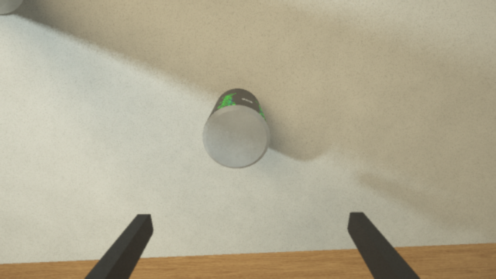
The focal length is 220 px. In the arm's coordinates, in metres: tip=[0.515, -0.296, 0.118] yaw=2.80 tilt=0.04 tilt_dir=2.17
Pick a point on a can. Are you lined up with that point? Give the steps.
Can: pixel (236, 130)
Going straight down, the gripper lands at: (245, 142)
Offset right in the image ≈ -0.008 m
Offset up in the image ≈ 0.012 m
Image right, in the arm's axes = (cos(yaw), sin(yaw)) = (cos(2.80), sin(2.80)) = (-0.942, 0.335)
Image up, in the arm's axes = (-sin(yaw), cos(yaw)) = (-0.335, -0.942)
Move = offset right × image right + offset up × image up = -0.008 × (-0.942, 0.335) + 0.012 × (-0.335, -0.942) = (0.004, -0.014) m
New position = tip + move = (0.515, -0.296) + (0.004, -0.014) = (0.519, -0.310) m
Length of the move = √(0.004² + (-0.014)²) = 0.015 m
Lined up (within 0.02 m)? 0.015 < 0.02, so yes
